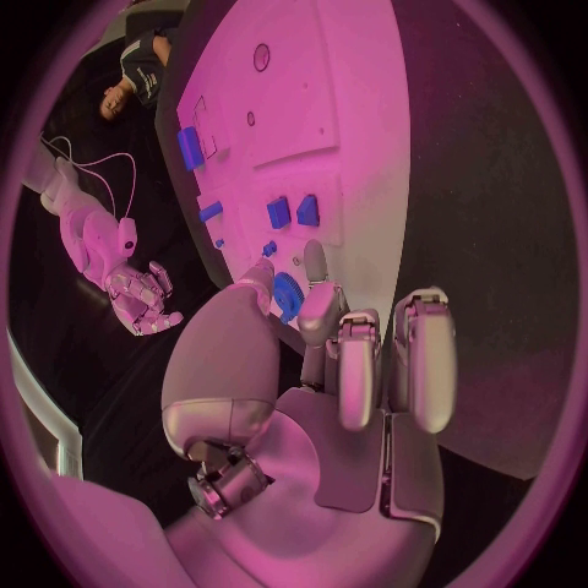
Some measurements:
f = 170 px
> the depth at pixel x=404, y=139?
75 mm
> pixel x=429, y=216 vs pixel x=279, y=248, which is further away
pixel x=279, y=248
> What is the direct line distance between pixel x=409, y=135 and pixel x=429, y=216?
46 mm
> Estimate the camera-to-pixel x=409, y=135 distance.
72 mm
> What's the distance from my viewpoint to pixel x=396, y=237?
114 mm
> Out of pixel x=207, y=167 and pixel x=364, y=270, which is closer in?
pixel x=364, y=270
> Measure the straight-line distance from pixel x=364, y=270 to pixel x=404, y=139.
96 mm
